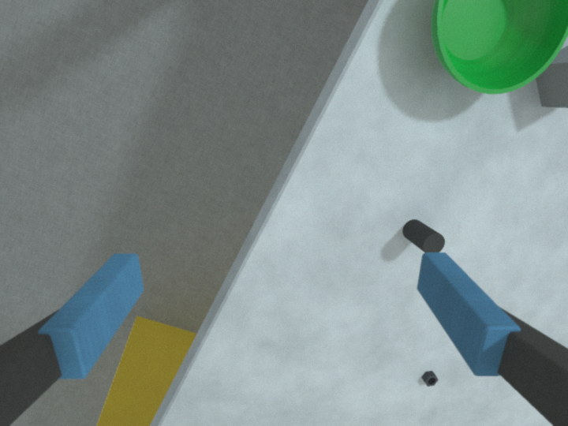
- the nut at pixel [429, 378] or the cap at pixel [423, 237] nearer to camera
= cap
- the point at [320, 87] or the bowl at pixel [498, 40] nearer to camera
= bowl at pixel [498, 40]
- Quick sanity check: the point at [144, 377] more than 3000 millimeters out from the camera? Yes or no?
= No
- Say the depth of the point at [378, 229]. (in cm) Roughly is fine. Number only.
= 28
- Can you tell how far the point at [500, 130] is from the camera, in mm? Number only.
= 270
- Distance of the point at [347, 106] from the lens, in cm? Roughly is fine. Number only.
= 24
